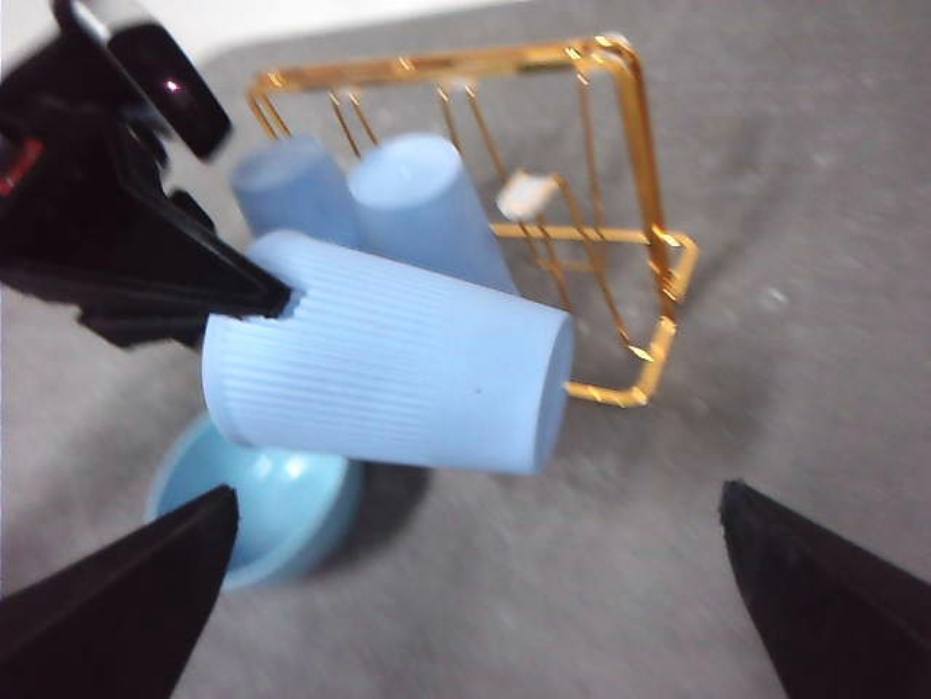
Prompt: From the TCP, which is closer: the bowl at x=298, y=495 or the cup at x=396, y=363?
Response: From the fingertips, the nearer of the bowl at x=298, y=495 and the cup at x=396, y=363 is the cup.

